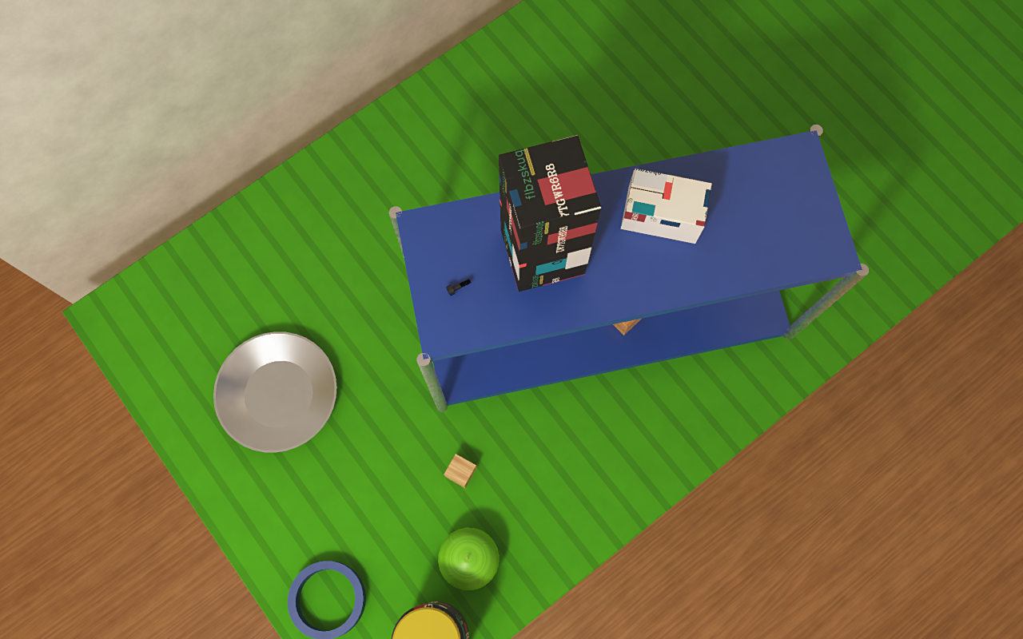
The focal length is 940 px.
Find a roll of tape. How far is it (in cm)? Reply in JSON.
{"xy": [296, 593], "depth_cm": 119.6}
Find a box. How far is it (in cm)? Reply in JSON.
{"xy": [547, 212], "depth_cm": 84.4}
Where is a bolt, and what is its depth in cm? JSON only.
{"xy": [457, 287], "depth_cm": 102.0}
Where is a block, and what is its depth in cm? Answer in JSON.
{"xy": [460, 470], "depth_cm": 122.8}
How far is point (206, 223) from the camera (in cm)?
135.4
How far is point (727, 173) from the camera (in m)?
1.065
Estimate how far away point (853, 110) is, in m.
1.403
